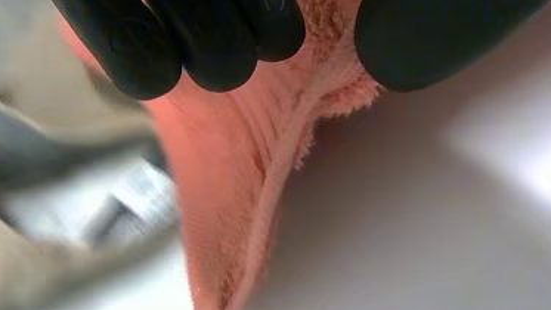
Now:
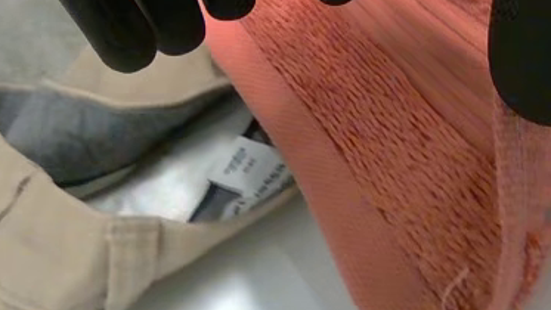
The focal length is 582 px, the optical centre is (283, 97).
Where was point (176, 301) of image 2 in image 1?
[72, 296]
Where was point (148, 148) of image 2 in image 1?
[67, 156]
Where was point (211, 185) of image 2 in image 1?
[114, 199]
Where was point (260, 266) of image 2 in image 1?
[140, 277]
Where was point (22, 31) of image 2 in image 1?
out of view
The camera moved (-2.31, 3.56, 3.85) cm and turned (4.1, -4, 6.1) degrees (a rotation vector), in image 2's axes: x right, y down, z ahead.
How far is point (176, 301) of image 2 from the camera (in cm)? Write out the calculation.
Same point in image 1: (72, 296)
Lens distortion: small
With the camera's turn undone = (72, 296) rotated by (-4.1, 4, -6.1) degrees = (136, 358)
Shift in y = 358 - 301 = 57 px
Pixels from centre = 358 - 97 = 261 px
Depth = (focal length * move down - pixels from centre * move ahead) / shift = (582 * 3.56 - 261 * 3.85) / 57 = (2071.92 - 1004.85) / 57 = 1067.07 / 57 = 18.7 cm
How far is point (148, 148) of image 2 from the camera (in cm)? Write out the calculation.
Same point in image 1: (67, 156)
Lens distortion: small
With the camera's turn undone = (67, 156) rotated by (-4.1, 4, -6.1) degrees = (119, 217)
Shift in y = 217 - 148 = 69 px
Pixels from centre = 217 - 97 = 120 px
Depth = (focal length * move down - pixels from centre * move ahead) / shift = (582 * 3.56 - 120 * 3.85) / 69 = (2071.92 - 462) / 69 = 1609.92 / 69 = 23.3 cm
